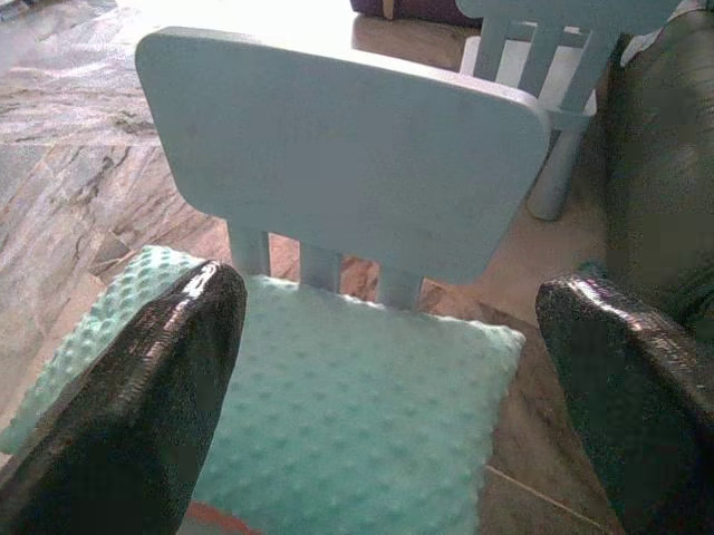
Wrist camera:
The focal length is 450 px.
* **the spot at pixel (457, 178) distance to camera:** 0.386m
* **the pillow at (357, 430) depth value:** 0.361m
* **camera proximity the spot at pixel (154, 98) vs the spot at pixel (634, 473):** The spot at pixel (634, 473)
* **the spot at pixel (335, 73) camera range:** 0.367m
